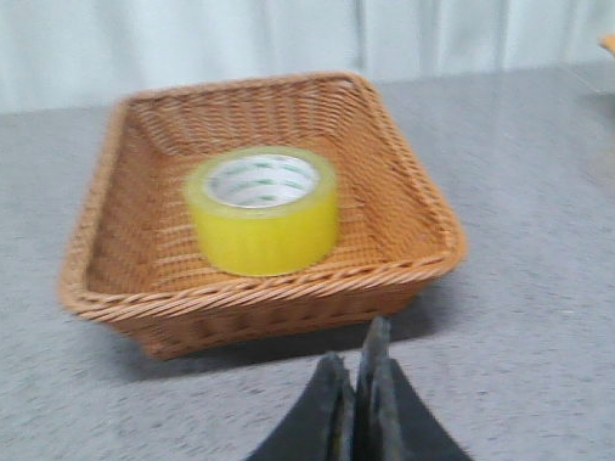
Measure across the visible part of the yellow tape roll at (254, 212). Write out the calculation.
Real size ~ 10.1 cm
Opposite edges: (192, 215), (337, 206)
Apparent size = sqrt((337 - 192)**2 + (215 - 206)**2) = 145 px
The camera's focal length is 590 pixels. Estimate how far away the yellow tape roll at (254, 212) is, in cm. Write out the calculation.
Depth = focal length * real size / apparent size = 590 * 10.1 / 145 = 41.1 cm
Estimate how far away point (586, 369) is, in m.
0.369
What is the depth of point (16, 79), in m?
0.709
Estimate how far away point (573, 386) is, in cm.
35.9
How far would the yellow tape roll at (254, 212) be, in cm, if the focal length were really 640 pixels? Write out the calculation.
Depth = focal length * real size / apparent size = 640 * 10.1 / 145 = 44.6 cm
